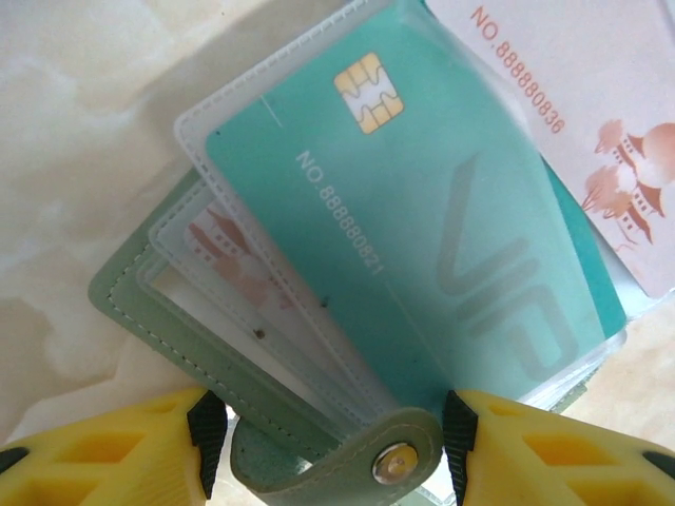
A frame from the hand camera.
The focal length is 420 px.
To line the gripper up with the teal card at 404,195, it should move 0.01 metres to the right and 0.05 metres up.
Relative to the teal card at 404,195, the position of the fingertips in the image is lower.
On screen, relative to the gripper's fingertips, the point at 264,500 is lower.
